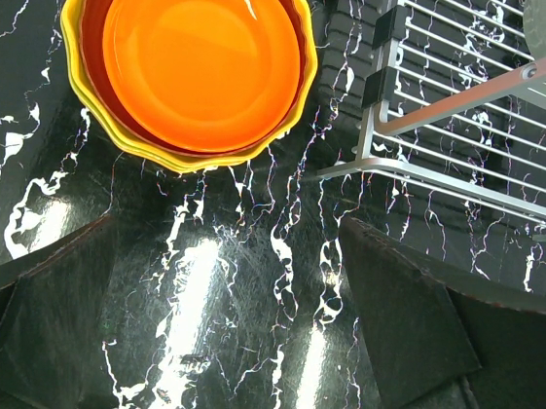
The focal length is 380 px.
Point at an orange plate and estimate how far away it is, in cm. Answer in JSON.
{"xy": [200, 51], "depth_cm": 29.1}
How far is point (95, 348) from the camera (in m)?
0.303
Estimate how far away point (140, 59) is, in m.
0.274
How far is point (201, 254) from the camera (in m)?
0.334
